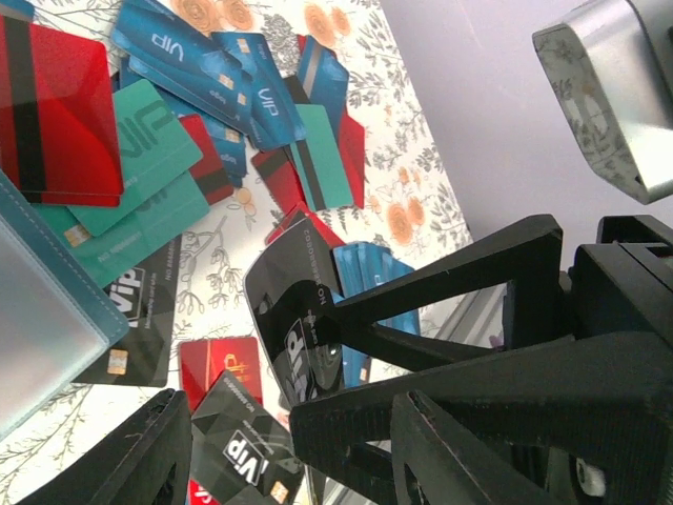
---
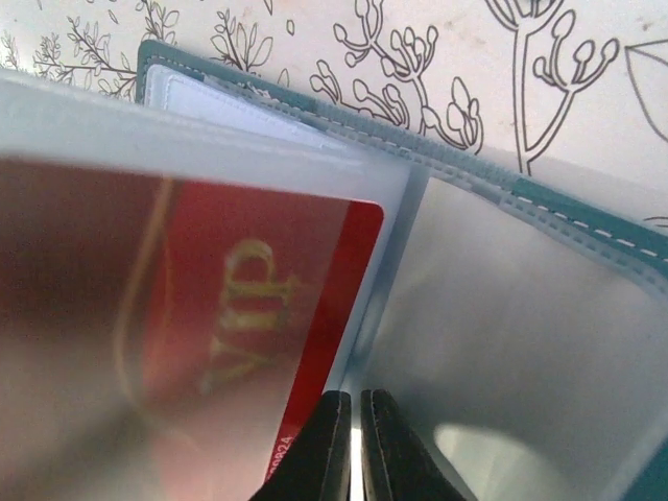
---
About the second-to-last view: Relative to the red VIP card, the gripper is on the right.
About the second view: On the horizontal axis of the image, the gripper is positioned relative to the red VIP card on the right.
